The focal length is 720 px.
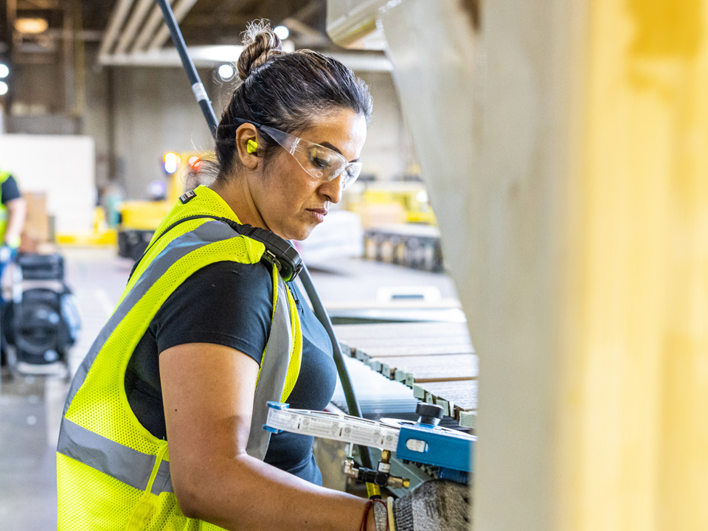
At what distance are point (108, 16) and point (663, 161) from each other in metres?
19.9

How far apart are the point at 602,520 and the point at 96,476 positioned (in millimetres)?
955

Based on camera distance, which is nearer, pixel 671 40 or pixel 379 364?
pixel 671 40

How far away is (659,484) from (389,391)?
5.90 ft

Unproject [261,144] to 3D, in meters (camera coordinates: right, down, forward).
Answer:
(-0.17, -0.22, 1.31)

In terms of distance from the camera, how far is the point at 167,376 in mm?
987

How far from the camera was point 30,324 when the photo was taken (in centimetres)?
534

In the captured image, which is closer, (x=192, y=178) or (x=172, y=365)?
(x=172, y=365)

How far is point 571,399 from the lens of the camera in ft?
1.30

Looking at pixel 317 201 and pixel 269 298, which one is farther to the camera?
pixel 317 201

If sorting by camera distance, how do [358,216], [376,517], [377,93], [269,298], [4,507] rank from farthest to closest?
[377,93]
[358,216]
[4,507]
[269,298]
[376,517]

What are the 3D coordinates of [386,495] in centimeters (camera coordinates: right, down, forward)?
(7, 52, 163)

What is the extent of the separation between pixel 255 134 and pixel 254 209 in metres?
0.14

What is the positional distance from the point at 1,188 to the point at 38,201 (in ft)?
16.0

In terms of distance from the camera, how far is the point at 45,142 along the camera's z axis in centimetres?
1577

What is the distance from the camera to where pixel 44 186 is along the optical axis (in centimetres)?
1541

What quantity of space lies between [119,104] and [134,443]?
2008cm

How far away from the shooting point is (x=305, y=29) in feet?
50.8

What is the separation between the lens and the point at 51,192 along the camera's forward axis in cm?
1544

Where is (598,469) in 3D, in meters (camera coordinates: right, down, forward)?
(0.14, 0.11, 0.40)

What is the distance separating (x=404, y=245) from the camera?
40.3 feet

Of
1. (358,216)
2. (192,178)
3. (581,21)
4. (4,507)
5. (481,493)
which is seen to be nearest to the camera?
(581,21)

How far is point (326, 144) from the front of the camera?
1299 mm
